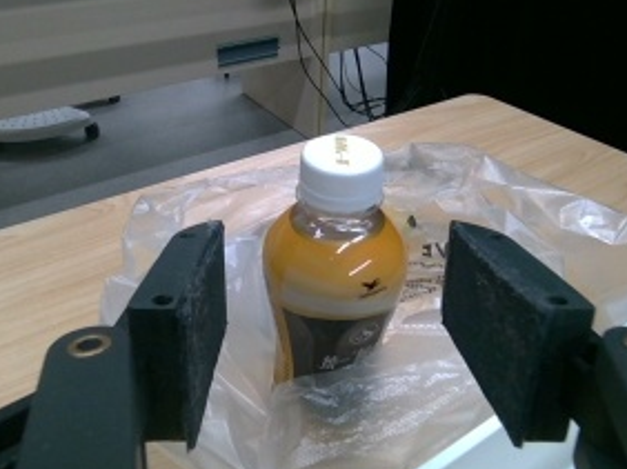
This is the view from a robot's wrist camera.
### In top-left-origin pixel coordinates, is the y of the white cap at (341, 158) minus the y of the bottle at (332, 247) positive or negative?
negative

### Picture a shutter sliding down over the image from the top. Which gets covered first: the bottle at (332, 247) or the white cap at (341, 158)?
the white cap

